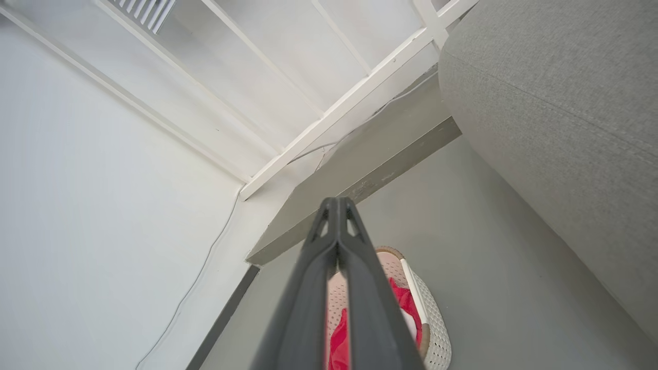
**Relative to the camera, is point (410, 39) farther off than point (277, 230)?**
no

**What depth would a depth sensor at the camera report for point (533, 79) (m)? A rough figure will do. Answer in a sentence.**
Seen from the camera, point (533, 79) lies at a depth of 0.23 m.

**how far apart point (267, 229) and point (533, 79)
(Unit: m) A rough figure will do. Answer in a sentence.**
Measured in 3D, the distance from point (267, 229) to point (533, 79) is 0.96 m.

